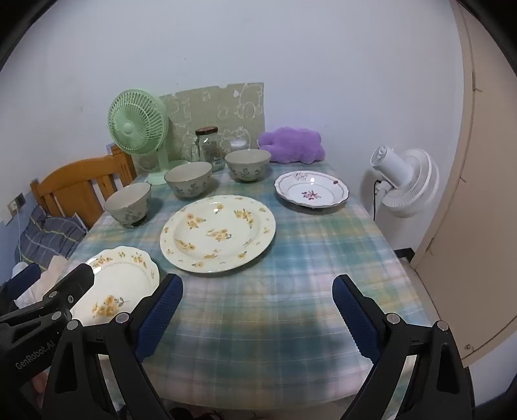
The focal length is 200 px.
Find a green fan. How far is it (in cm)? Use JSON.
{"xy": [137, 115], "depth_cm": 40.9}
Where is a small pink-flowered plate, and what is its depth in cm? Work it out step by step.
Location: (307, 188)
Edges: (274, 183), (348, 195)
Apparent span = sqrt((348 - 274)^2 + (195 - 183)^2) = 75 px
True span ≈ 17.5 cm
Depth = focal length * true span / apparent span = 200 * 17.5 / 75 = 46.7 cm
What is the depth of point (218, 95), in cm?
58.4
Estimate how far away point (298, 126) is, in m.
0.661
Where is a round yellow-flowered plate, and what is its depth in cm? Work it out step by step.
Location: (216, 234)
Edges: (160, 244), (275, 223)
Apparent span = sqrt((275 - 160)^2 + (244 - 223)^2) = 117 px
True span ≈ 20.4 cm
Depth = focal length * true span / apparent span = 200 * 20.4 / 117 = 34.9 cm
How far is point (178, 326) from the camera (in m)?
0.227
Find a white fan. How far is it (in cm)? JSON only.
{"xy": [408, 187], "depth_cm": 54.8}
